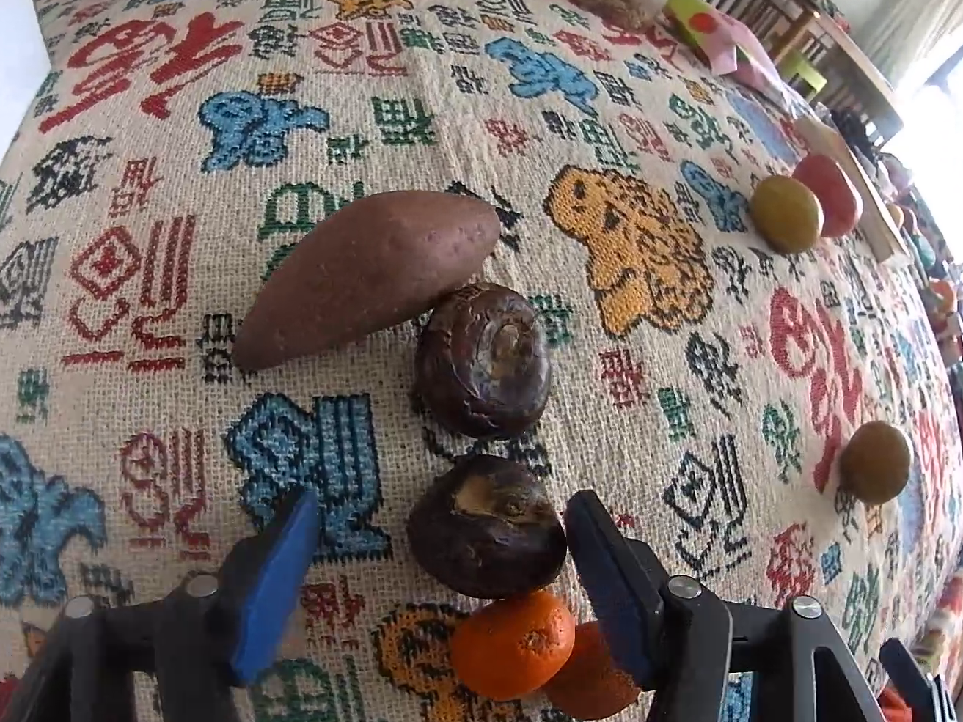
**Question:** Hey, how wide's the dark round bulb?
[A] 3.8 cm
[B] 2.5 cm
**Answer:** A

**Question:** Which is nearest the camera out of the sweet potato and the patterned cloth?
[A] the sweet potato
[B] the patterned cloth
**Answer:** A

**Question:** Estimate the real-world distance between the dark round bulb near column 483, row 528 and the sweet potato near column 366, row 275.
[A] 7.1 cm
[B] 2.1 cm
[C] 3.9 cm
[D] 1.2 cm
**Answer:** A

